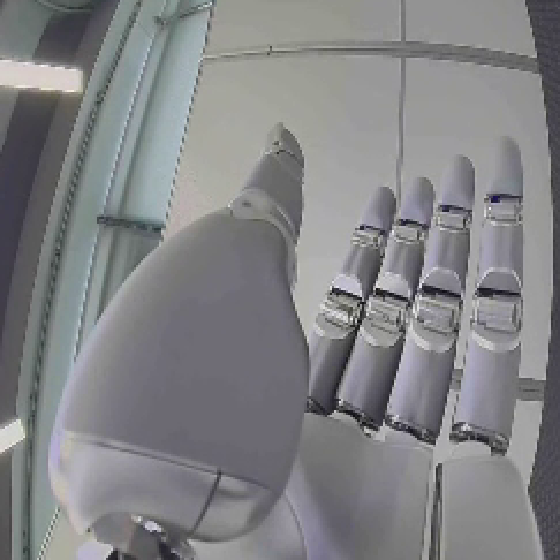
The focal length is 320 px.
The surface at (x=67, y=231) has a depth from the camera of 1.61 m.
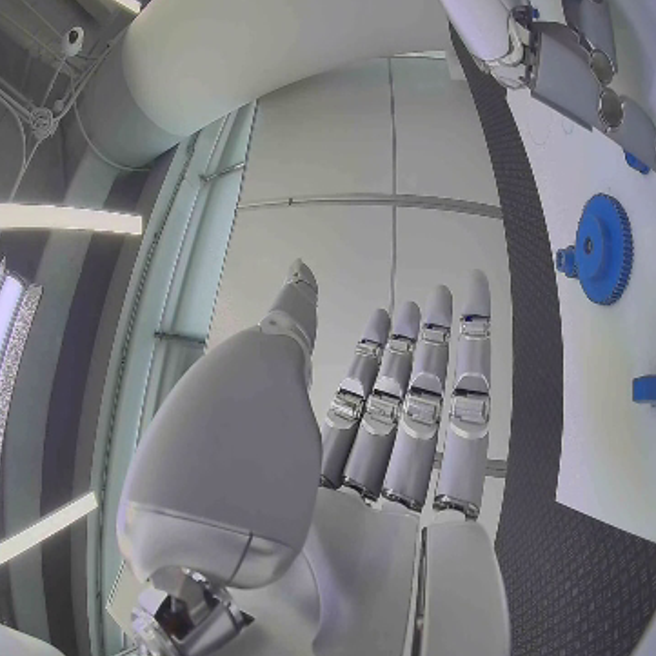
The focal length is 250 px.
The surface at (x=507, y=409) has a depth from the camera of 0.78 m.
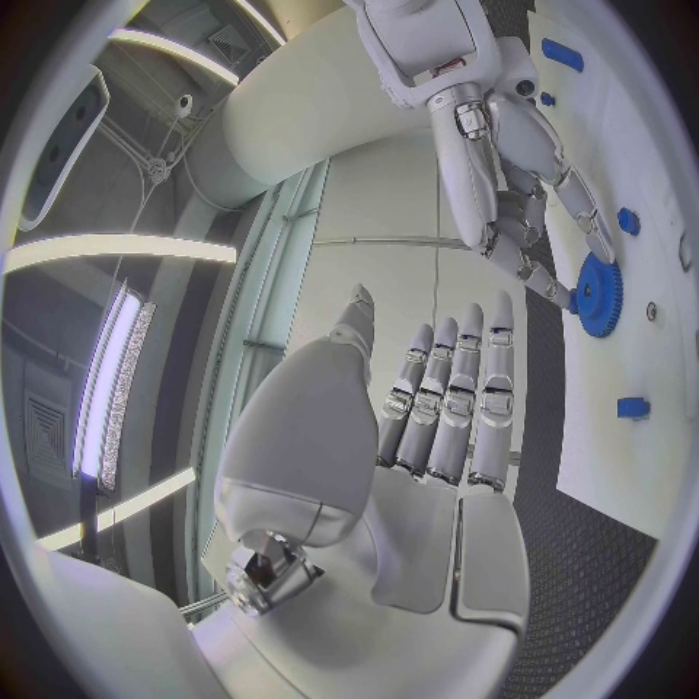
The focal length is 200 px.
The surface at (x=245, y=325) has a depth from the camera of 1.85 m.
